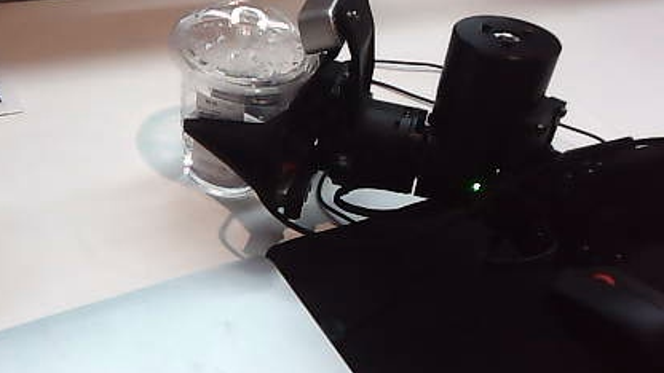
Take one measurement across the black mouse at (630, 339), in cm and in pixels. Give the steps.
Real size ~ 6.1 cm
Opposite edges: (611, 366), (663, 294)
Size in pixels = sqrt((663 - 611)**2 + (366 - 294)**2) = 89 px
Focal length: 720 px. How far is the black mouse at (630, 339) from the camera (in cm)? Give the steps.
Depth = focal length * real size / size in pixels = 720 * 6.1 / 89 = 49.3 cm
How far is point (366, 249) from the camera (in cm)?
51.1
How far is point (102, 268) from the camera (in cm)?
46.1
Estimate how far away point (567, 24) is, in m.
0.84
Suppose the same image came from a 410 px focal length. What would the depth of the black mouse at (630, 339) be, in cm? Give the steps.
Depth = focal length * real size / size in pixels = 410 * 6.1 / 89 = 28.1 cm
